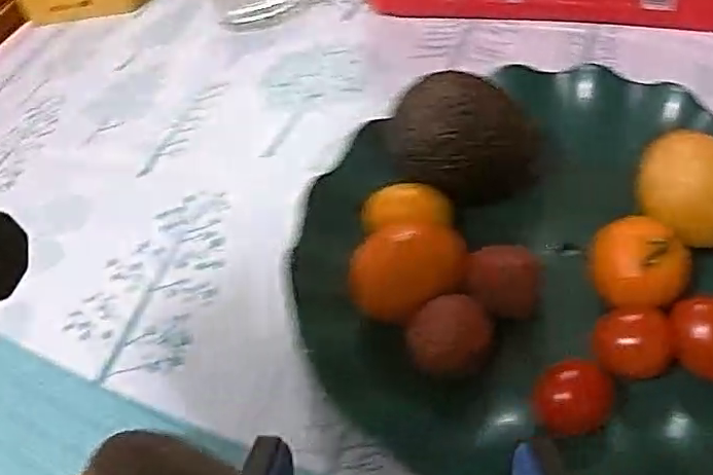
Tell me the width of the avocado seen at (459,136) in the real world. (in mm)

Approximately 72 mm

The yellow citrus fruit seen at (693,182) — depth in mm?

Approximately 238 mm

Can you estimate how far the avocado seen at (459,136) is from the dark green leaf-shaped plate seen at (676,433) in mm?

Approximately 154 mm

